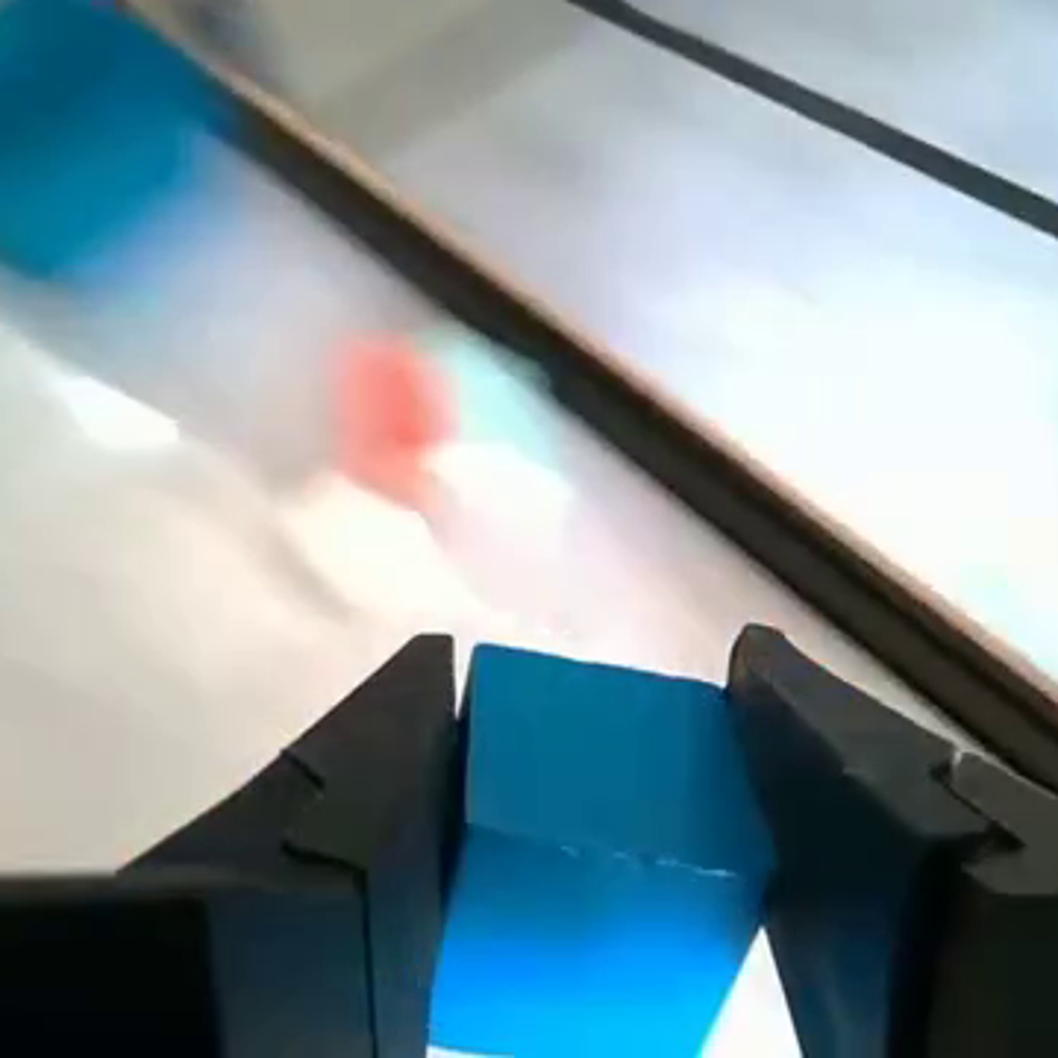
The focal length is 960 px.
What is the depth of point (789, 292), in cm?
150.9
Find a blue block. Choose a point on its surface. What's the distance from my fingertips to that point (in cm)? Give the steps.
Where the fingertips would meet: pixel (581, 691), depth ~ 10.9 cm
Blue block: pixel (618, 847), depth ~ 8.2 cm
Ahead = object depth - fingertip depth = 8.2 - 10.9 = -2.7 cm
Right of the fingertips ~ 0.1 cm
Down from the fingertips ~ 0.9 cm
Distance = sqrt(ahead**2 + right**2 + down**2) = sqrt((-2.7)**2 + 0.1**2 + 0.9**2) = 2.8 cm
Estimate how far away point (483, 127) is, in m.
1.84
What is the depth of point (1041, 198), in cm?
155.6
